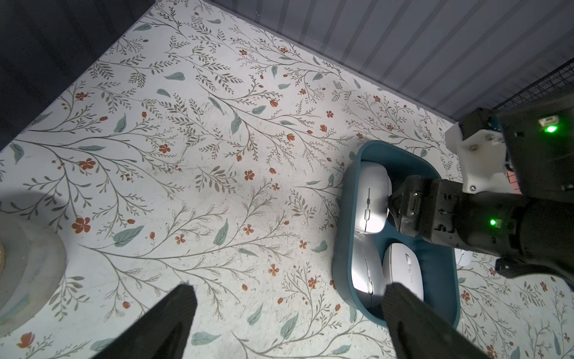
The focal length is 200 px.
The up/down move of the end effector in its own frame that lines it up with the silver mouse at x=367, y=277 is 6.0 in down.
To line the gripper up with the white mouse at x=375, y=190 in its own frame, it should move 5.7 in right and 2.9 in down.
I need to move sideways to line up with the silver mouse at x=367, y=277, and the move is 4.4 in right.
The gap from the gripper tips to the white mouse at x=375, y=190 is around 10.8 in.
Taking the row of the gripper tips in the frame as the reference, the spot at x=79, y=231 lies above it.
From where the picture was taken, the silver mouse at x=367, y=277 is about 11.0 in away.
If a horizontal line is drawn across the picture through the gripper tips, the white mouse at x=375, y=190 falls above it.
